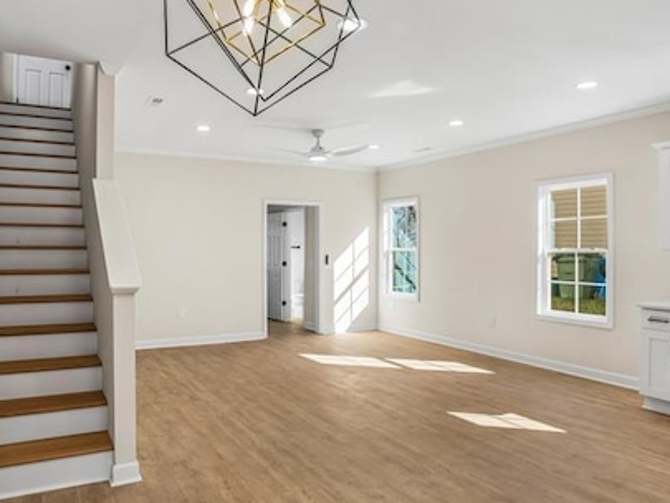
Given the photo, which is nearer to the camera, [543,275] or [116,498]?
[116,498]

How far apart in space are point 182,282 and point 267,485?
4.34 m

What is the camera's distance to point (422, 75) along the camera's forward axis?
415cm

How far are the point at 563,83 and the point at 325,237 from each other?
433 cm

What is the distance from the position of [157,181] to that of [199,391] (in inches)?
123

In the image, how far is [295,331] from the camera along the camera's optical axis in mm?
8266

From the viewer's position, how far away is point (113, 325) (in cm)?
290

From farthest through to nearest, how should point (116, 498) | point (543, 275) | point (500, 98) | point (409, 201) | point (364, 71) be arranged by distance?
point (409, 201), point (543, 275), point (500, 98), point (364, 71), point (116, 498)

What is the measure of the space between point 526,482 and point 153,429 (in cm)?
248

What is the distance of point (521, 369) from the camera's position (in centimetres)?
612

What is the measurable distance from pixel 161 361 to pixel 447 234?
410cm

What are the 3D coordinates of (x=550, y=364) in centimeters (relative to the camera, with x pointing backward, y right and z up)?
(-618, 232, -124)

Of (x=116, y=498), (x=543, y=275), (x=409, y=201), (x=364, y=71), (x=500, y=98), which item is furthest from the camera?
(x=409, y=201)

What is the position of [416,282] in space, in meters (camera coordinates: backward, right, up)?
(-7.96, 1.15, -0.44)

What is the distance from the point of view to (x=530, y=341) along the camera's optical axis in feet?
21.0

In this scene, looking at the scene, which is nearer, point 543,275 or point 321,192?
point 543,275

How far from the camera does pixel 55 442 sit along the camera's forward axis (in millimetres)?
2861

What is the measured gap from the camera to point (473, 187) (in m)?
7.04

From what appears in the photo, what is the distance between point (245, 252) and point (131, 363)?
14.6 feet

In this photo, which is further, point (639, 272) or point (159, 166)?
point (159, 166)

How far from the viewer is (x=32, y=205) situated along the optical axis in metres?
4.12

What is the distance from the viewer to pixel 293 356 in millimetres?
6450

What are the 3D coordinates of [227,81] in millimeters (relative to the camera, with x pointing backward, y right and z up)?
(-4108, -864, 1353)
